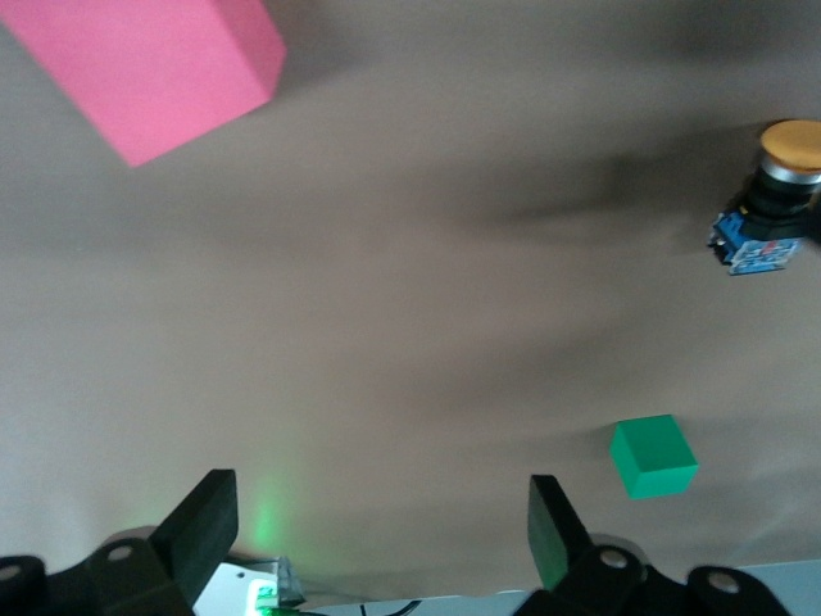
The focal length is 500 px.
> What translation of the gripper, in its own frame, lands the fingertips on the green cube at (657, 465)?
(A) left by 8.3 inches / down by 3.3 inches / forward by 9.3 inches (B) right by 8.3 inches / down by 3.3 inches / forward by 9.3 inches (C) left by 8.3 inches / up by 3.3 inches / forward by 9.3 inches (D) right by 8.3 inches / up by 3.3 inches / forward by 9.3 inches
(B)
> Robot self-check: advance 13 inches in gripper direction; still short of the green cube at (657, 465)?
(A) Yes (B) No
(B)
